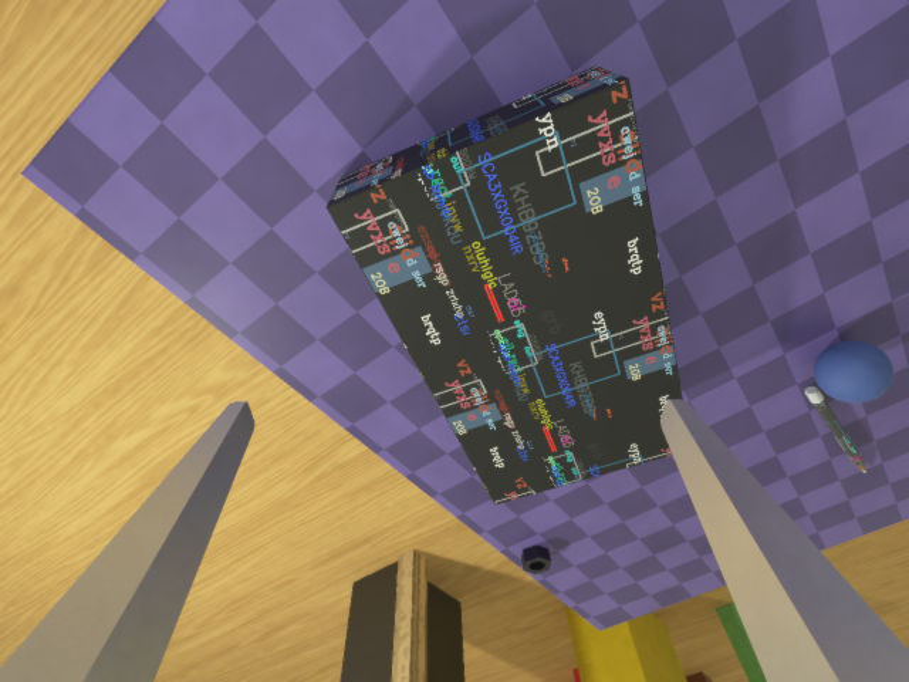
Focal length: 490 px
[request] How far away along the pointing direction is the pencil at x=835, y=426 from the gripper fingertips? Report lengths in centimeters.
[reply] Estimated 18.3 centimeters.
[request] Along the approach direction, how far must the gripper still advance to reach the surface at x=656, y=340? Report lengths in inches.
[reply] 5.3 inches ahead.
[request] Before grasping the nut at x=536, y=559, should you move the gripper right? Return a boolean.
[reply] True
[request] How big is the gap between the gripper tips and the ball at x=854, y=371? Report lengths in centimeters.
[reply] About 32.4 centimeters.
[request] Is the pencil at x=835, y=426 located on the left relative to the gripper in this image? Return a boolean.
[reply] False
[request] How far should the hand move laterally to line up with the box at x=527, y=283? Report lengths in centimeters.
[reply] Maybe 3.7 centimeters right.
